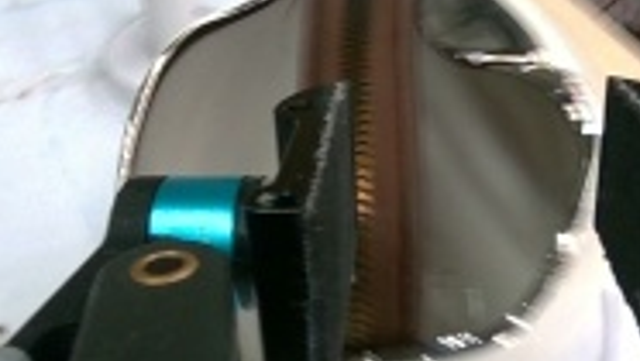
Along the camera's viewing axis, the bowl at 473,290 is 6.1 inches out.
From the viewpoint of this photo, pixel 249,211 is 3.2 inches away.
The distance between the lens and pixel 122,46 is 13.2 inches.
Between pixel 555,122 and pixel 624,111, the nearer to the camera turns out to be pixel 624,111.
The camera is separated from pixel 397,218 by 6.3 inches.
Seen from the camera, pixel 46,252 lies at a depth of 10.9 inches.
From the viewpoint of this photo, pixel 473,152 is 6.6 inches away.
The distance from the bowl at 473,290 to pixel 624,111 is 2.5 inches.
